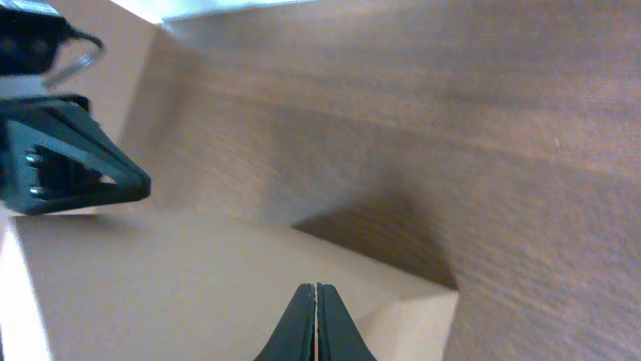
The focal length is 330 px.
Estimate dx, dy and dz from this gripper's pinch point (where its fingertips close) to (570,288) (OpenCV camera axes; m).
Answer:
(0.156, 0.032, 0.103)

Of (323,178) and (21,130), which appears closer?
(21,130)

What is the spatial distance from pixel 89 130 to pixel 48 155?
0.093 ft

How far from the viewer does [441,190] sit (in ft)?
0.87

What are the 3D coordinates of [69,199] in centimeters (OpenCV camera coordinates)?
(-15.6, 1.2, 20.3)

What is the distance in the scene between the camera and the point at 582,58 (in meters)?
0.22

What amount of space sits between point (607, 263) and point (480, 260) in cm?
7.0

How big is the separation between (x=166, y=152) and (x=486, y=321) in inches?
23.73

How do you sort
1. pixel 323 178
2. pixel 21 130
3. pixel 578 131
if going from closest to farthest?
pixel 21 130
pixel 578 131
pixel 323 178

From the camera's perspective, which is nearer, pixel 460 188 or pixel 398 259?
pixel 460 188

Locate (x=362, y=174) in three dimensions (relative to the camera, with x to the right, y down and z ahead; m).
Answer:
(0.043, -0.005, 0.318)

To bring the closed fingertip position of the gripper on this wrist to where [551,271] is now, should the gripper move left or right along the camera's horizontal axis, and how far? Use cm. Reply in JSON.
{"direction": "right", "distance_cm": 14.9}

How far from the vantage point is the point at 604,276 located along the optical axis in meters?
0.19

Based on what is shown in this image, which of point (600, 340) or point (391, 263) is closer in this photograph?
point (600, 340)

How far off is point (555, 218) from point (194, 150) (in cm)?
51.0

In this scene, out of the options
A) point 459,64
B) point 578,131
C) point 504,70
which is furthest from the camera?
point 459,64

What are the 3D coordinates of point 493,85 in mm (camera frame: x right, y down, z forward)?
(138, -74, 254)

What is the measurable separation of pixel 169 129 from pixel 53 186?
46.9 centimetres

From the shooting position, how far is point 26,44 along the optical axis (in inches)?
7.44

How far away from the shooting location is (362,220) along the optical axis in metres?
0.31

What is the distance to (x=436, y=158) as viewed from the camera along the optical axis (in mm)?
272

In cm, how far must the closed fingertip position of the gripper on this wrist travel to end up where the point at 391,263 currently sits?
19.7

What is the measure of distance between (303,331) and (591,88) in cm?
25.2

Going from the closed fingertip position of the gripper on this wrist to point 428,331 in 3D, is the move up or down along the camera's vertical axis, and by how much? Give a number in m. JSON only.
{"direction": "down", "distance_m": 0.061}

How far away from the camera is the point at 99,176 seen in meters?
0.24

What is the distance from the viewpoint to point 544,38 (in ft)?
0.78

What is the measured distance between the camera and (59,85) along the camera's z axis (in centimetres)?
74.9
